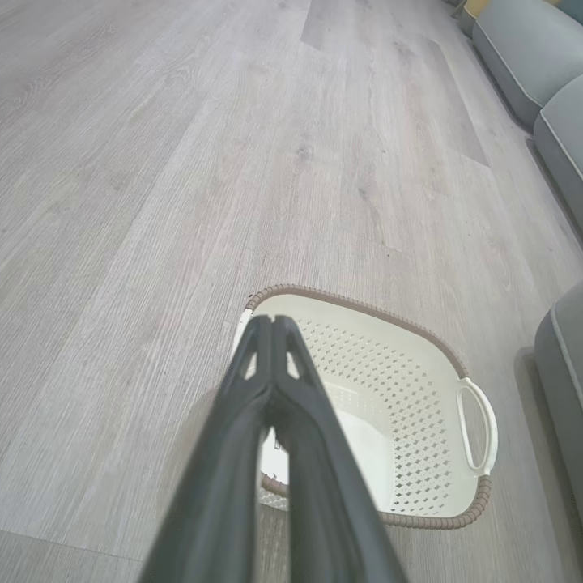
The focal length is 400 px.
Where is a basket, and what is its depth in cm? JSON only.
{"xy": [395, 379], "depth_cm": 57.3}
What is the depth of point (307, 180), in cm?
91.9
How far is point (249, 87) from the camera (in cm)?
109.3
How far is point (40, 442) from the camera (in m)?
0.434
